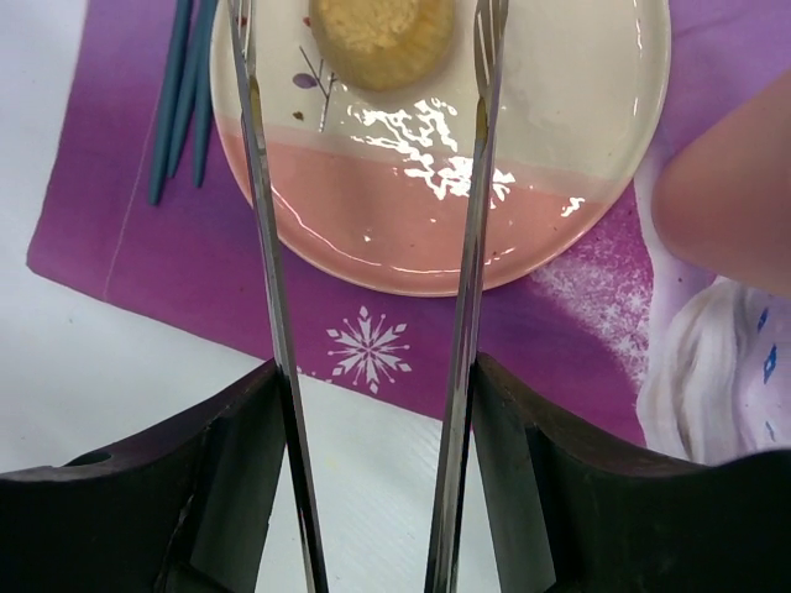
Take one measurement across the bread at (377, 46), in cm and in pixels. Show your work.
Real span ≈ 5.6 cm
Edge pixels: (318, 46), (450, 46)
Apparent span = 450 - 318 = 132 px
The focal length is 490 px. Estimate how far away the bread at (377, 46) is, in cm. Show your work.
Distance from the camera = focal length * real span / apparent span = 490 * 5.6 / 132 = 20.8 cm
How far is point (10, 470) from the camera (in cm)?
30.3
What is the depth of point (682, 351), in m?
0.23
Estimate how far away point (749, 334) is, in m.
0.22
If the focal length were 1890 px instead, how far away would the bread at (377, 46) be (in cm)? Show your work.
Distance from the camera = focal length * real span / apparent span = 1890 * 5.6 / 132 = 80.2 cm
